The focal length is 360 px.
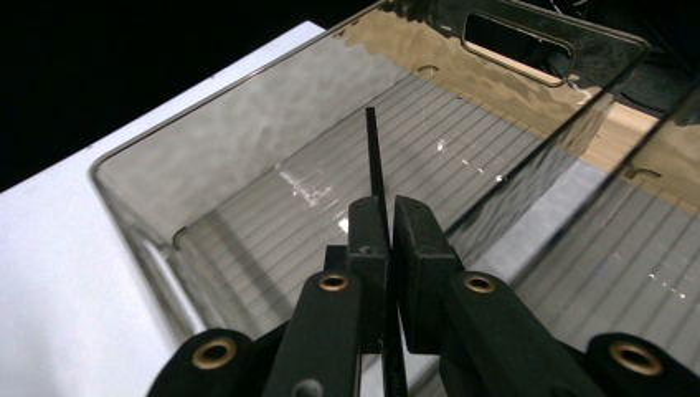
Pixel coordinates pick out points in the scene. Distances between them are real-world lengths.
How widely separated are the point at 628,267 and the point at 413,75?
0.21 m

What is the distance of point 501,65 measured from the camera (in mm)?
263

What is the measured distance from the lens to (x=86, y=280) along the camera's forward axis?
0.23m

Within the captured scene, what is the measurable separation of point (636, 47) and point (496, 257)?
0.443ft

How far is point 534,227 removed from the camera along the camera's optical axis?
0.701ft

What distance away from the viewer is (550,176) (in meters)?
0.21

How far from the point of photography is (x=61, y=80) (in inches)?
15.68

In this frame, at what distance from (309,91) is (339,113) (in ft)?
0.12

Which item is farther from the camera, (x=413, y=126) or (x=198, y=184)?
(x=413, y=126)

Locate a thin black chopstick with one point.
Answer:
[377, 169]

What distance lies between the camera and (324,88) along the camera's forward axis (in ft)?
0.85

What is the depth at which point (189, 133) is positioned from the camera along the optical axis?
0.21m

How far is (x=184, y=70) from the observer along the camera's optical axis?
19.44 inches

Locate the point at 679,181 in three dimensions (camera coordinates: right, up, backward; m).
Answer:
(0.194, 0.010, -0.210)

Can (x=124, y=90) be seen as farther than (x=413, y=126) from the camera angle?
Yes

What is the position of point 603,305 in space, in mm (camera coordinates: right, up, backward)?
(130, -55, -183)

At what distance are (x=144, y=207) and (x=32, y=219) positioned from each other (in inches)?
5.19

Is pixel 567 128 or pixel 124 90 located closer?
pixel 567 128
